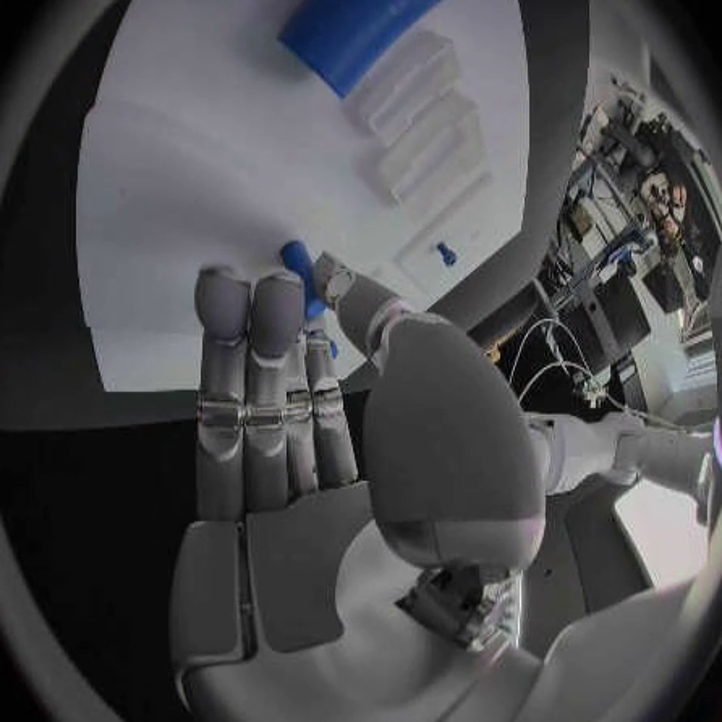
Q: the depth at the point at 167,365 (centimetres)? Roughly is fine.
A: 16 centimetres
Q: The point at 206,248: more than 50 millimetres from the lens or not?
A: yes
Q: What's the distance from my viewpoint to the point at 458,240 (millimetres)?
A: 208 millimetres
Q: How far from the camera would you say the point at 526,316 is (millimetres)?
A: 1122 millimetres
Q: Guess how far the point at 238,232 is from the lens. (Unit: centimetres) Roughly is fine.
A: 11 centimetres
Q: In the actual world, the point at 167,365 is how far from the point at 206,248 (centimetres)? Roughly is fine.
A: 12 centimetres
